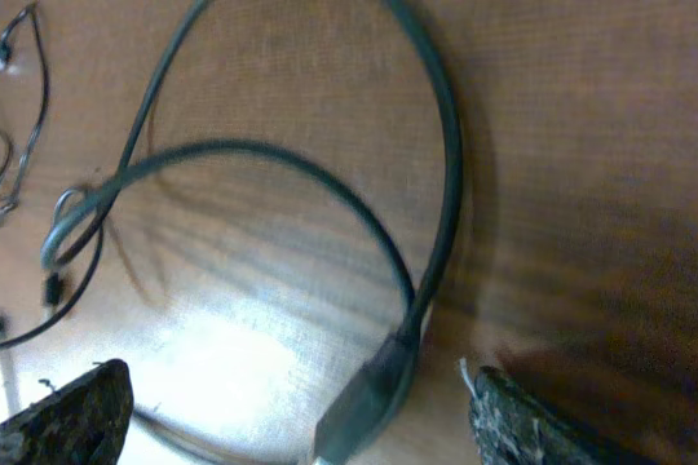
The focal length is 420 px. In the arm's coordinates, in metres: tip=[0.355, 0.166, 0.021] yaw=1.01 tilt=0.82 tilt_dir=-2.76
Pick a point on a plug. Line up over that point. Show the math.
Plug: pixel (365, 407)
Spot straight below the gripper: (373, 357)
Error right in the image ≈ -0.002 m
Error up in the image ≈ -0.014 m
Image right, in the arm's axes = (cos(yaw), sin(yaw)) = (cos(1.01), sin(1.01)) = (0.532, 0.847)
Image up, in the arm's axes = (-sin(yaw), cos(yaw)) = (-0.847, 0.532)
Move = error right * image right + error up * image up = -0.002 * (0.532, 0.847) + (-0.014) * (-0.847, 0.532) = (0.011, -0.009) m
Target = tip + move = (0.355, 0.166) + (0.011, -0.009) = (0.366, 0.157) m
Distance to move = sqrt(0.011^2 + (-0.009)^2) = 0.014 m
Lined up before the move (within 0.02 m)? 0.014 < 0.02, so yes
